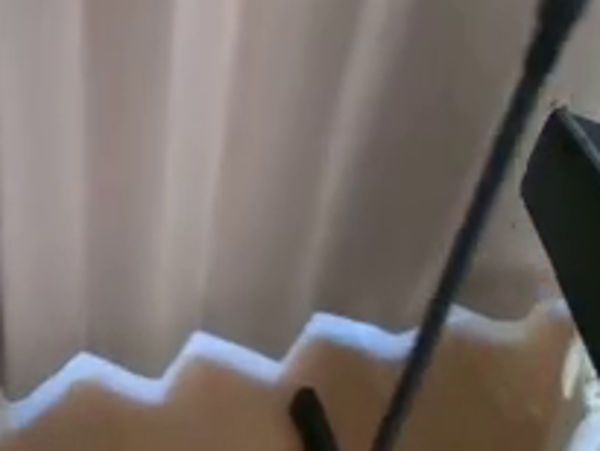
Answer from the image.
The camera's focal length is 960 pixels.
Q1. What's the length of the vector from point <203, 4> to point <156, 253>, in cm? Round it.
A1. Approximately 35 centimeters.

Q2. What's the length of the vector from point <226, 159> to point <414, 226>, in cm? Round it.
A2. Approximately 31 centimeters.

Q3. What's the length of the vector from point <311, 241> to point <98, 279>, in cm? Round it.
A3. Approximately 29 centimeters.

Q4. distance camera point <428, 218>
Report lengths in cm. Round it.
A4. Approximately 137 centimeters.

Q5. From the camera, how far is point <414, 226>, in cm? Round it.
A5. Approximately 139 centimeters.

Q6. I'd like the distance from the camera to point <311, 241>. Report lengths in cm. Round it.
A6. Approximately 129 centimeters.

